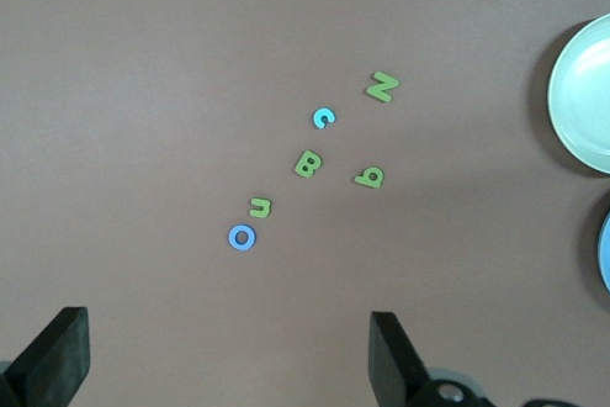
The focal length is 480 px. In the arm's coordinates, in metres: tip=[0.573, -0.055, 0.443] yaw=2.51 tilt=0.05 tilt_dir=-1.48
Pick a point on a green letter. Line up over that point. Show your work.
Green letter: at (309, 162)
Going straight down, the gripper lands at: (264, 185)
Gap right in the image ~ 0.058 m
Gap up in the image ~ 0.029 m
Image right, in the arm's axes = (cos(yaw), sin(yaw)) = (cos(2.51), sin(2.51)) = (-0.807, 0.590)
Image up, in the arm's axes = (-sin(yaw), cos(yaw)) = (-0.590, -0.807)
Move = gap right * image right + gap up * image up = 0.058 * (-0.807, 0.590) + 0.029 * (-0.590, -0.807) = (-0.064, 0.011) m
New position = tip + move = (0.573, -0.055) + (-0.064, 0.011) = (0.509, -0.044) m
Length of the move = sqrt((-0.064)**2 + 0.011**2) = 0.065 m
Lined up already (within 0.02 m)? 0.065 >= 0.02, so no
